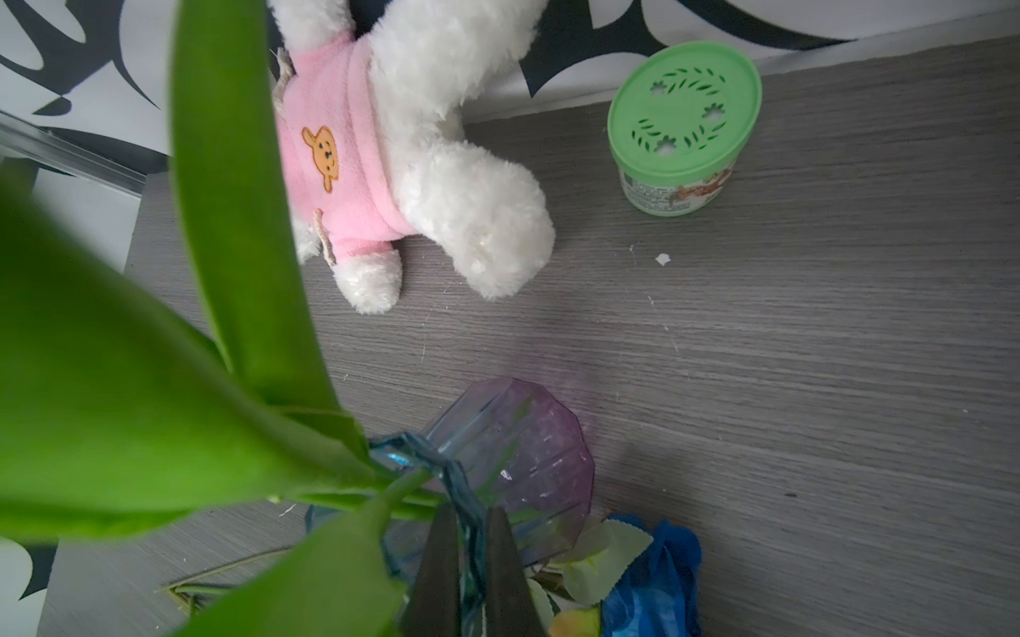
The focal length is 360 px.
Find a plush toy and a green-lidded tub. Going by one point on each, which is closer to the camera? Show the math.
Plush toy: pixel (384, 171), depth ≈ 22.8 cm
Green-lidded tub: pixel (685, 107), depth ≈ 17.8 cm
Compare the depths: 17.8 < 22.8
Closer: green-lidded tub
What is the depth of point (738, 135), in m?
0.17
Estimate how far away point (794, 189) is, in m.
0.20
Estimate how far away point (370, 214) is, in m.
0.25
